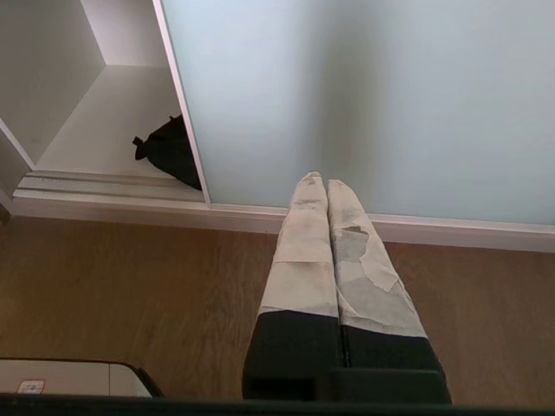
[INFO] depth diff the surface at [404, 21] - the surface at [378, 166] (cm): -22
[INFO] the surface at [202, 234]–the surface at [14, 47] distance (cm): 62
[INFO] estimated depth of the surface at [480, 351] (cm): 78
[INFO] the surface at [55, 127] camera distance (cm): 102
